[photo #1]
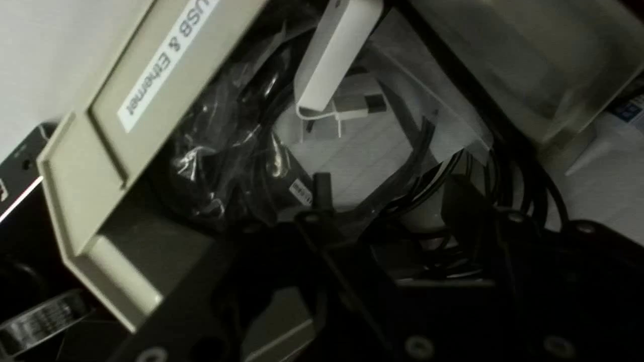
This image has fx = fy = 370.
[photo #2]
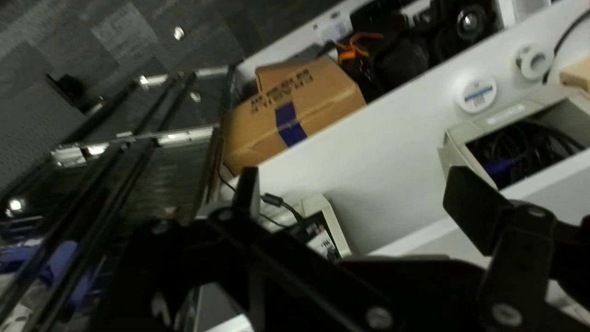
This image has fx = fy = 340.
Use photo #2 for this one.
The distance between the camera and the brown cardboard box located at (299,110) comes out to 744 mm.
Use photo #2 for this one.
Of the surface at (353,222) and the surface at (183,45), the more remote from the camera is the surface at (183,45).
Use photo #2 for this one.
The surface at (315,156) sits 630 mm from the camera.
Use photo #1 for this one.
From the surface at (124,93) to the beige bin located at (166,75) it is 25 mm.
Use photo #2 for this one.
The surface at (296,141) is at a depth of 729 mm.
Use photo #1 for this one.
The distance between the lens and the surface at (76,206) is 159 mm.
